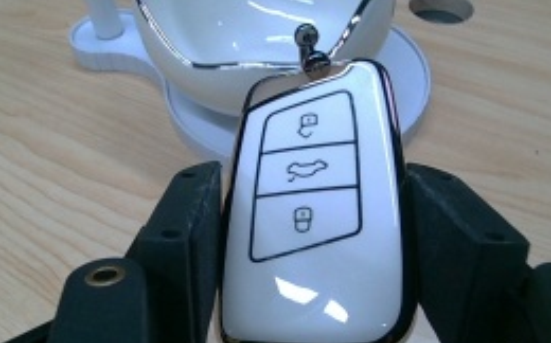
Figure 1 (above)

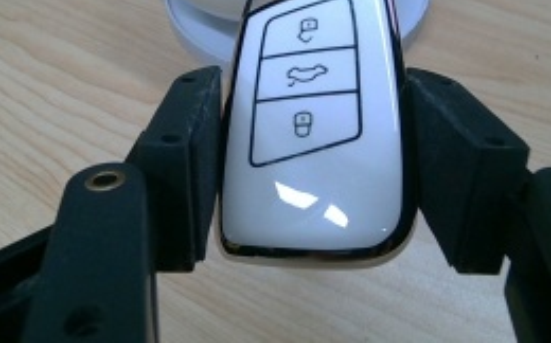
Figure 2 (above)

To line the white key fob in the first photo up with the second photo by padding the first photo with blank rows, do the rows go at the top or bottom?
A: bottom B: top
A
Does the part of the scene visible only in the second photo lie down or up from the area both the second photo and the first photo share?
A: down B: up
A
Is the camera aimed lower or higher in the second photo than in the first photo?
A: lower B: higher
A
